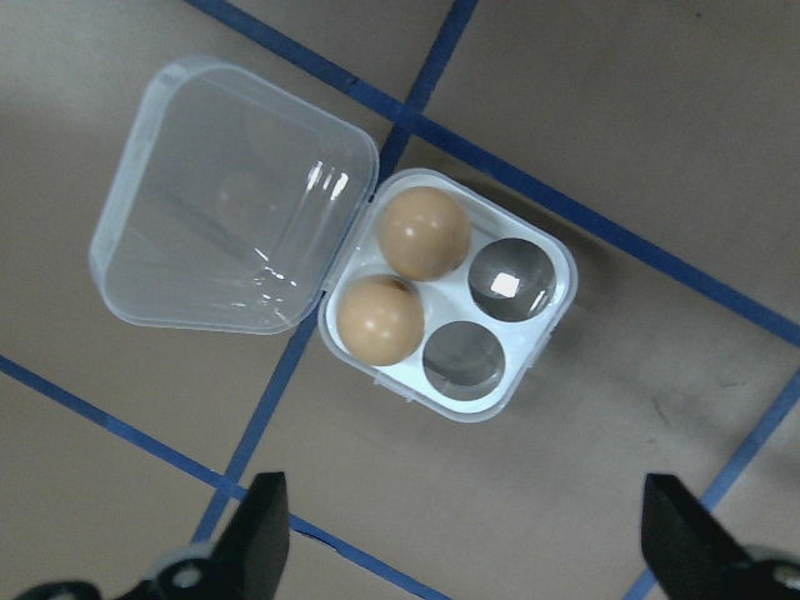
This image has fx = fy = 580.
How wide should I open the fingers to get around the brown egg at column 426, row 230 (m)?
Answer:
0.04
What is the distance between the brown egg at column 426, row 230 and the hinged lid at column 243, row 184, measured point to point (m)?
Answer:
0.12
